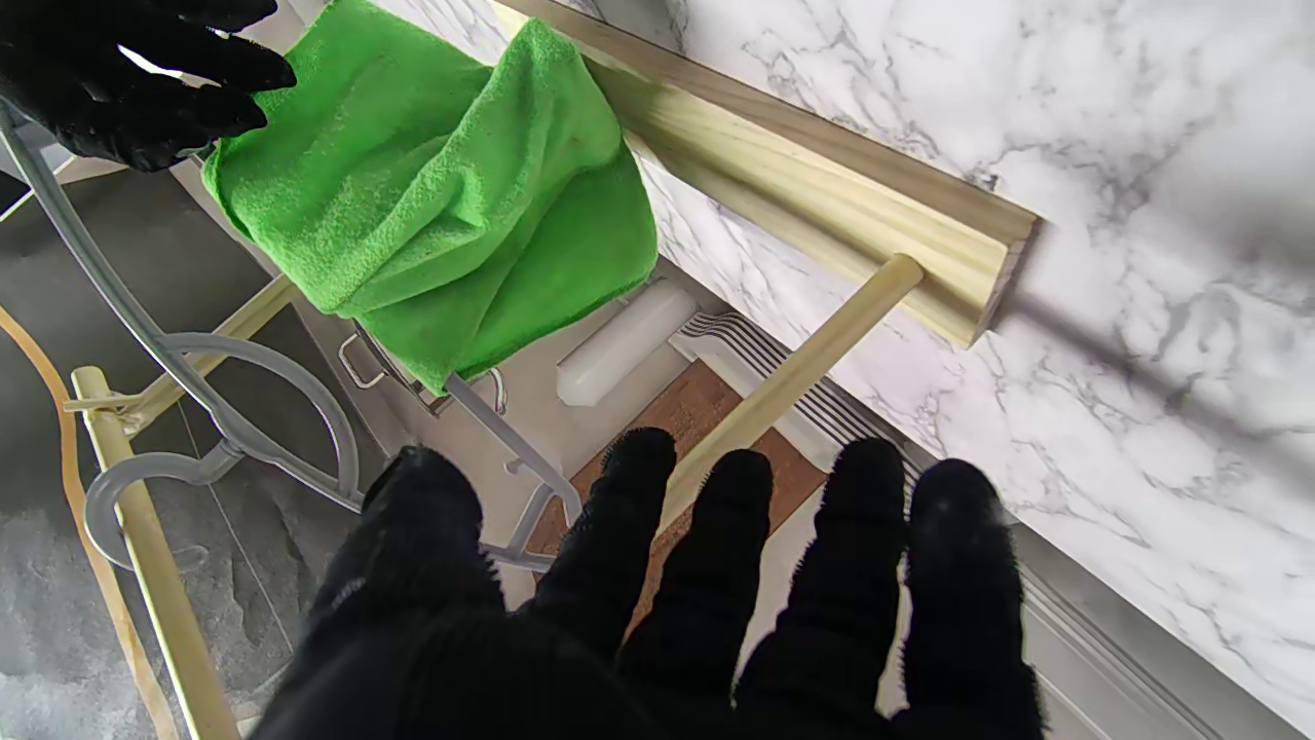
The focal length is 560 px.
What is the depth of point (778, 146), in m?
0.236
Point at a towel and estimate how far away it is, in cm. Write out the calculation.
Pixel: (433, 185)
Endpoints: (320, 310), (578, 49)
Size in pixels = sqrt((578 - 320)^2 + (310 - 49)^2) = 367 px
Actual size: about 17.1 cm
Depth = focal length * actual size / size in pixels = 560 * 17.1 / 367 = 26.1 cm
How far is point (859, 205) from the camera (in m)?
0.227
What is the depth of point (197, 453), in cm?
62.7
